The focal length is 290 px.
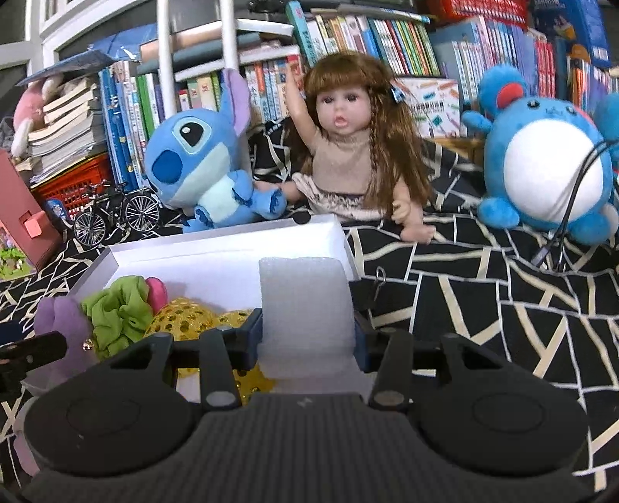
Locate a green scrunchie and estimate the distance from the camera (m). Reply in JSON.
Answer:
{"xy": [116, 310], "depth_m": 0.191}

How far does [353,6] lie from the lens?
1.122 ft

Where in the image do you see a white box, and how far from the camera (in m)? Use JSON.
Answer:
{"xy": [217, 248], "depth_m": 0.322}

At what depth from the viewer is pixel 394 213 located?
0.319 meters

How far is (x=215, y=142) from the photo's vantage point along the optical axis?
0.325m

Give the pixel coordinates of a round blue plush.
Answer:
(549,166)

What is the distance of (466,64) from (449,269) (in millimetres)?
350

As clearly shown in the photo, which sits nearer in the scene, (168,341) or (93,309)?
(168,341)

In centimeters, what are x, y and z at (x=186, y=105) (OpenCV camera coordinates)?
(-19.6, -23.4, 40.4)

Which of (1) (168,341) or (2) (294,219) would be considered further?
(2) (294,219)

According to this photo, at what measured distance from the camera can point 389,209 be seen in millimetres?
341

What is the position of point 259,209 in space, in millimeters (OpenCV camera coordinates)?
(-58, -48, 352)

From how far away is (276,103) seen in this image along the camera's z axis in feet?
1.375

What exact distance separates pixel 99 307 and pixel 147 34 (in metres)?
0.630

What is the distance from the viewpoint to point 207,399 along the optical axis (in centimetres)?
6.1

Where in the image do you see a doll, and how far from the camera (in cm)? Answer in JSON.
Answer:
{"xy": [348, 147], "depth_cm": 33.3}

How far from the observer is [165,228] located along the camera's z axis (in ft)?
1.425

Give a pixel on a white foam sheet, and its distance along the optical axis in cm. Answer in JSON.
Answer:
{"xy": [306, 306], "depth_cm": 14.4}

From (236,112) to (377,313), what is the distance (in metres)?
0.307

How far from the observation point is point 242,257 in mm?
312

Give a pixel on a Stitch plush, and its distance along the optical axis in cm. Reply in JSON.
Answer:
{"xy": [205, 163], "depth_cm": 32.7}

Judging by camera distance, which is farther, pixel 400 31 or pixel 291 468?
pixel 400 31

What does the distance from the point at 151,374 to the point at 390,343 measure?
77mm
